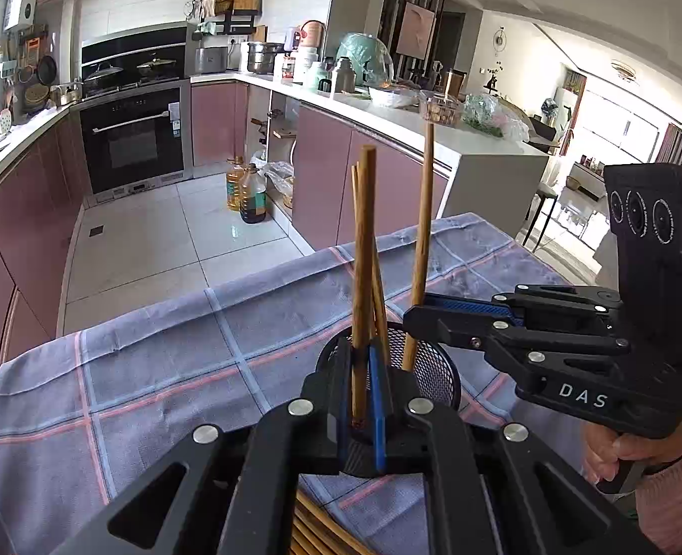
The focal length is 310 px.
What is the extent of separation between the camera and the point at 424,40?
2781 mm

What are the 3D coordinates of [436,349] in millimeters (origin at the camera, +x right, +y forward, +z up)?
(63, 195, -48)

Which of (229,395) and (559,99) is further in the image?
(559,99)

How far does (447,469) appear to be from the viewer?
0.06 m

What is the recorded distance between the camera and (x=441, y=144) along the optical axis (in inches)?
25.77

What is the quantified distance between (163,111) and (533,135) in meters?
2.67

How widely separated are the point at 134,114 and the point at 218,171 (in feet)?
2.75

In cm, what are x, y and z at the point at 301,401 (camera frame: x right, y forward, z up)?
(-1.1, 8.3, -3.5)

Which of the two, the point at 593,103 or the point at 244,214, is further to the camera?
the point at 593,103

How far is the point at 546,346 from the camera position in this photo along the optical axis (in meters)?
0.10

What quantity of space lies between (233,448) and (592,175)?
503.3cm

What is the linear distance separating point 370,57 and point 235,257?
1248mm

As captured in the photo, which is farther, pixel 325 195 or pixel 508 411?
pixel 325 195

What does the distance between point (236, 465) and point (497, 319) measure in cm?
12.3

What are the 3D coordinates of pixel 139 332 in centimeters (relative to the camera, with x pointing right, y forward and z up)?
(-20.4, 26.1, -5.7)

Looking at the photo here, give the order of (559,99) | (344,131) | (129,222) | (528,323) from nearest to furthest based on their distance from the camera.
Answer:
(528,323)
(344,131)
(129,222)
(559,99)

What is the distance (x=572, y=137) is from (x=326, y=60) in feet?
18.60

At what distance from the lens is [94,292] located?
1176 mm

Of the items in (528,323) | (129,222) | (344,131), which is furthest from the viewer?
(129,222)

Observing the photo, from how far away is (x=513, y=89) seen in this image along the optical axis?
3860 millimetres

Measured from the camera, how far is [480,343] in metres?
0.13

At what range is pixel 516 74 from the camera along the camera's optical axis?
3678 millimetres

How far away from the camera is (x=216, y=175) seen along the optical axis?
7.092 feet
